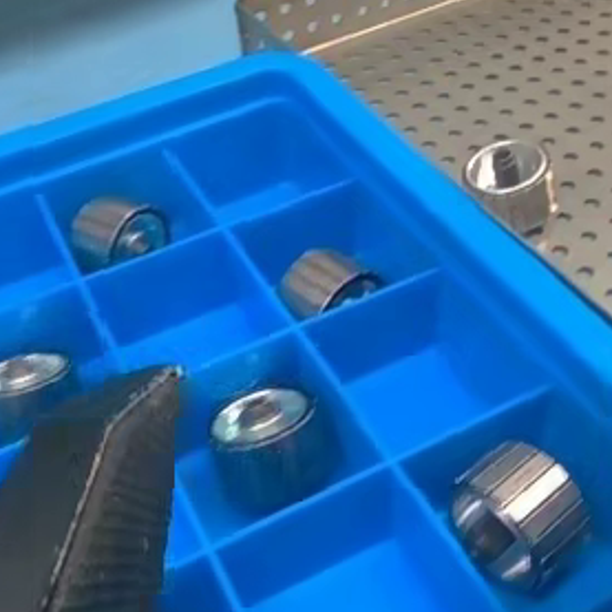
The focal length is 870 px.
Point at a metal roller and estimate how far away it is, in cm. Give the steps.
Position in the image: (520, 511)
Endpoints: (473, 469), (562, 558)
Apparent size = √((562 − 473)² + (558 − 469)²) = 126 px
Real size ≈ 3.1 cm
Distance = focal length × real size / apparent size = 870 × 3.1 / 126 = 21.4 cm
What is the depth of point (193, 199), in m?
0.313
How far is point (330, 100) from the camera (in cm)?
31.1
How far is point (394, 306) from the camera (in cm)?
26.9
